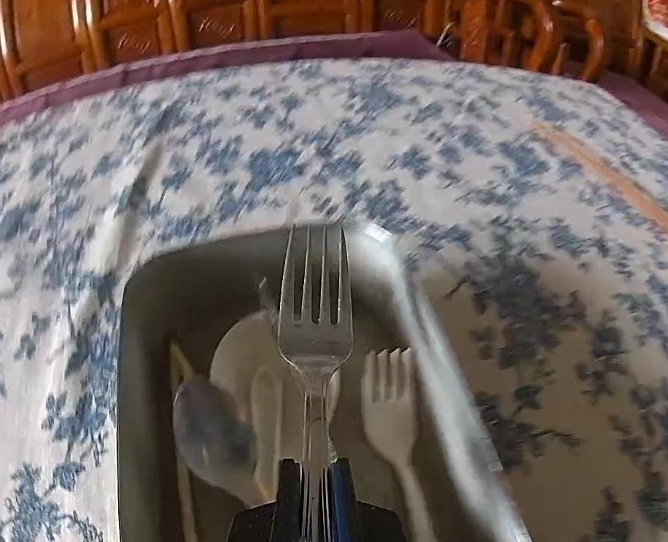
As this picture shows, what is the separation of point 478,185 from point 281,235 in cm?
20.5

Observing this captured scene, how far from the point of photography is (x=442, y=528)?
15.5cm

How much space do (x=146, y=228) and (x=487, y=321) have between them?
0.764 feet

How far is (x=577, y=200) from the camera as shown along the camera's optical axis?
350mm

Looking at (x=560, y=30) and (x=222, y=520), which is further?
(x=560, y=30)

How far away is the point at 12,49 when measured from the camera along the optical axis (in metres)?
0.899

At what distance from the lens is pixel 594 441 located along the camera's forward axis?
189 millimetres

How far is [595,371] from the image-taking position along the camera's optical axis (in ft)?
0.723

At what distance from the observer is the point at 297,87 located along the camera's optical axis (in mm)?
492

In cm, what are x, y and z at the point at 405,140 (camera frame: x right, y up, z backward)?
(6.5, 12.0, -39.5)

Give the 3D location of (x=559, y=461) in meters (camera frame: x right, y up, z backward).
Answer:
(0.110, -0.086, -0.182)

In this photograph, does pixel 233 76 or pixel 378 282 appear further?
pixel 233 76

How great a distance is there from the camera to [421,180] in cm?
34.7

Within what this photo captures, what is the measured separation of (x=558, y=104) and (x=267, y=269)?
1.695ft

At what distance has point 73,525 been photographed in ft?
0.492

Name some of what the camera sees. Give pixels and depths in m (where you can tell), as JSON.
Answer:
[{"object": "white spoon", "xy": [243, 347], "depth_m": 0.191}, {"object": "metal fork", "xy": [314, 332], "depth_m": 0.159}, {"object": "white plastic fork", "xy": [392, 412], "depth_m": 0.186}, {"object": "grey tray", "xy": [141, 390], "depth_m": 0.162}, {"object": "wooden chopstick", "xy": [188, 508], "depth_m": 0.159}, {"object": "metal spoon", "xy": [212, 430]}]

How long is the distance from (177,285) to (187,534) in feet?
0.370

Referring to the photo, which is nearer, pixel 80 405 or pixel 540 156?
pixel 80 405
